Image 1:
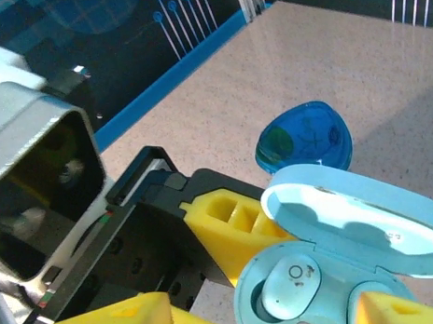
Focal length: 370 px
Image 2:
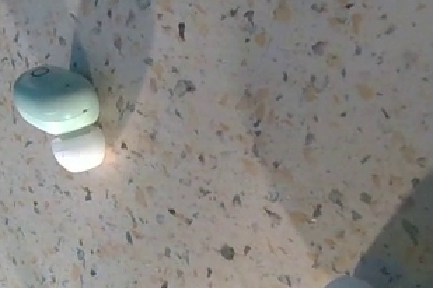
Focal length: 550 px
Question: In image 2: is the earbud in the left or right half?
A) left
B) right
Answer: A

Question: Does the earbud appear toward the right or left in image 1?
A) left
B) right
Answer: B

